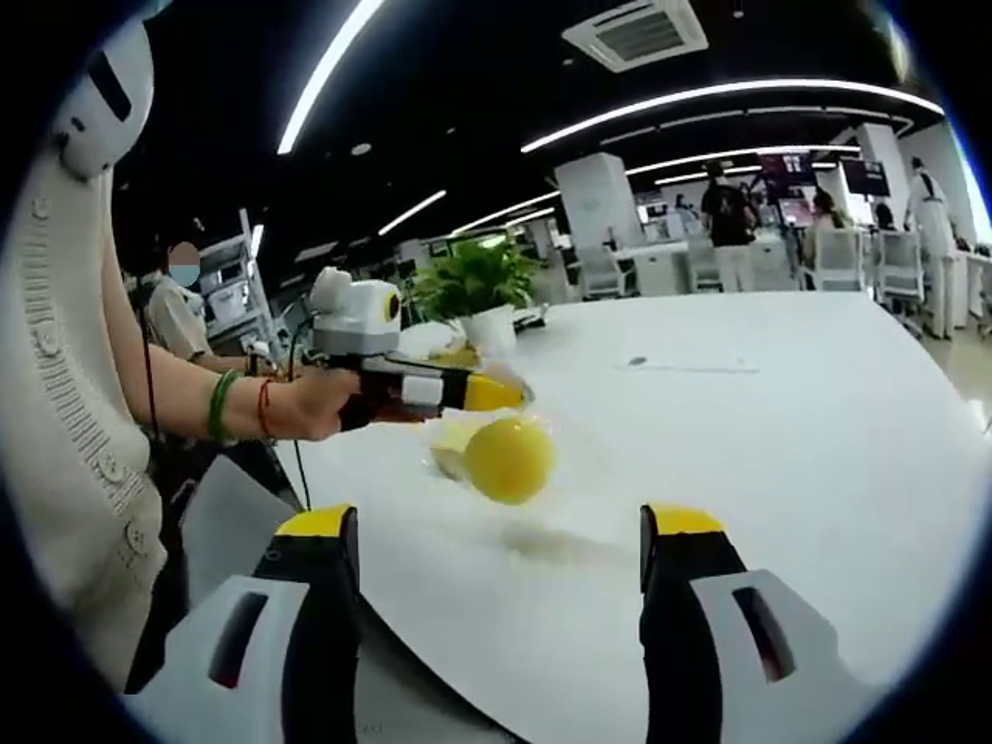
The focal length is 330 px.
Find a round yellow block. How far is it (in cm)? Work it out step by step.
Pixel: (512, 453)
Endpoints: (481, 430), (540, 488)
Size in pixels = √((540 − 481)² + (488 − 430)²) = 83 px
Physical size ≈ 7.4 cm
Depth = focal length × physical size ÷ size in pixels = 330 × 7.4 ÷ 83 = 29.4 cm
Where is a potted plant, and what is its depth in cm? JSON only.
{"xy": [473, 285], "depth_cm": 77.2}
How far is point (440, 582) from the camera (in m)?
0.260
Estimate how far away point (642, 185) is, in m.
4.934
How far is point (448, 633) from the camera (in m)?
0.202
